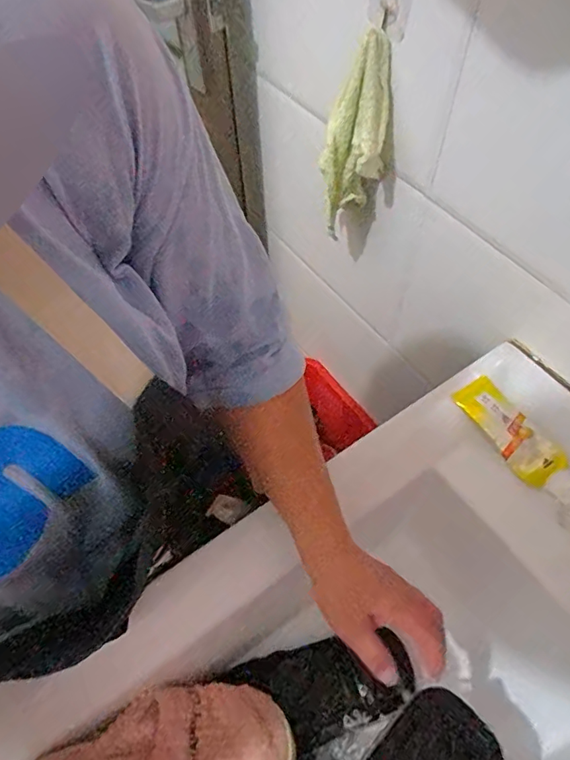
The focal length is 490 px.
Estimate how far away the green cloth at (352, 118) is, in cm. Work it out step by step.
Opposite edges: (374, 27), (332, 236)
True size ≈ 25.9 cm
Size in pixels = √((374 - 332)² + (236 - 27)²) = 213 px
Depth = focal length · true size / size in pixels = 490 · 25.9 / 213 = 59.6 cm
